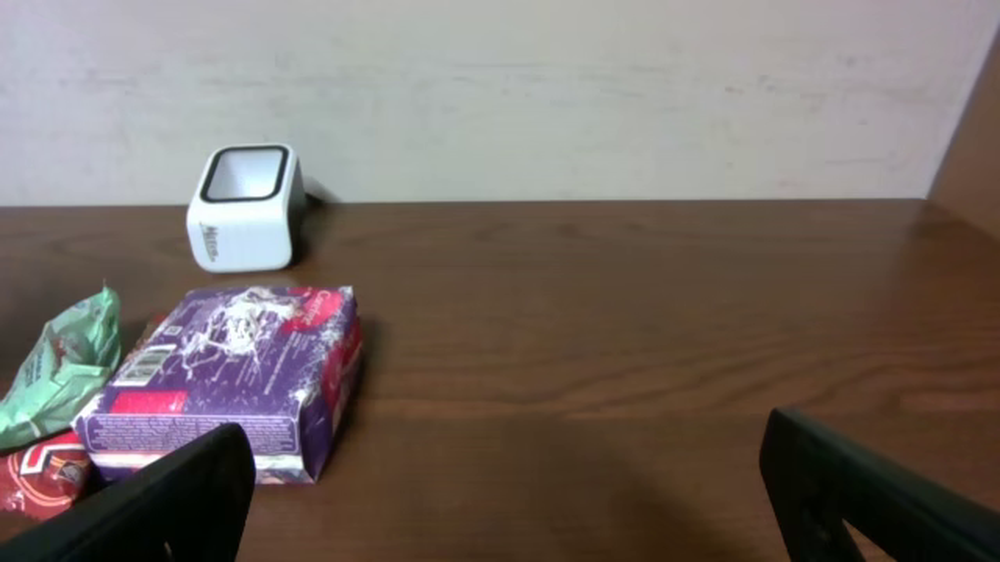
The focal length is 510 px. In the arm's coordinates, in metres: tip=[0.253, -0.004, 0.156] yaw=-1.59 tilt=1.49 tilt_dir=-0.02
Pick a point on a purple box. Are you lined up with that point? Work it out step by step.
Purple box: pixel (244, 361)
Going straight down, the gripper lands: below the image
Gap right in the image ≈ -0.139 m
Gap up in the image ≈ 0.152 m
Image right, in the arm's axes = (cos(yaw), sin(yaw)) = (cos(-1.59), sin(-1.59)) = (-0.019, -1.000)
Image up, in the arm's axes = (-sin(yaw), cos(yaw)) = (1.000, -0.019)
Move = gap right × image right + gap up × image up = -0.139 × (-0.019, -1.000) + 0.152 × (1.000, -0.019) = (0.155, 0.136) m
Goal = tip + move = (0.253, -0.004) + (0.155, 0.136) = (0.408, 0.132) m
Distance to move = √(0.155² + 0.136²) = 0.206 m
Lined up (within 0.02 m)? 0.206 ≥ 0.02, so no
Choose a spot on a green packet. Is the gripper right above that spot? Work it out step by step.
Green packet: pixel (67, 367)
Going straight down, the gripper lands: below the image
Gap right in the image ≈ -0.256 m
Gap up in the image ≈ 0.167 m
Image right, in the arm's axes = (cos(yaw), sin(yaw)) = (cos(-1.59), sin(-1.59)) = (-0.019, -1.000)
Image up, in the arm's axes = (-sin(yaw), cos(yaw)) = (1.000, -0.019)
Move = gap right × image right + gap up × image up = -0.256 × (-0.019, -1.000) + 0.167 × (1.000, -0.019) = (0.172, 0.253) m
Goal = tip + move = (0.253, -0.004) + (0.172, 0.253) = (0.425, 0.249) m
Distance to move = √(0.172² + 0.253²) = 0.306 m
Lined up (within 0.02 m)? 0.306 ≥ 0.02, so no
